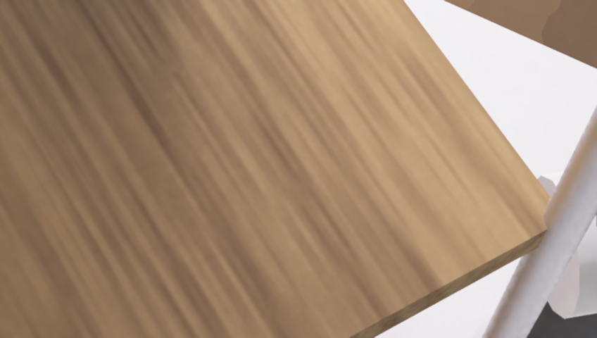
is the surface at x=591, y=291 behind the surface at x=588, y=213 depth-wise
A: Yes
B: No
A: Yes
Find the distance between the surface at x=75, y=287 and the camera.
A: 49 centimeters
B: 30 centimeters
A: 49 centimeters
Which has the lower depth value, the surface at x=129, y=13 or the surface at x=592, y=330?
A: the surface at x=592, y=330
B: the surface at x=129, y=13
B: the surface at x=129, y=13
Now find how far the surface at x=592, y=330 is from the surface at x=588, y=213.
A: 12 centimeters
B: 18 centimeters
B: 18 centimeters
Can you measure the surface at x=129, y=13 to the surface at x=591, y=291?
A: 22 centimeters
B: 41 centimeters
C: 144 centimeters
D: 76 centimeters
A: 22 centimeters
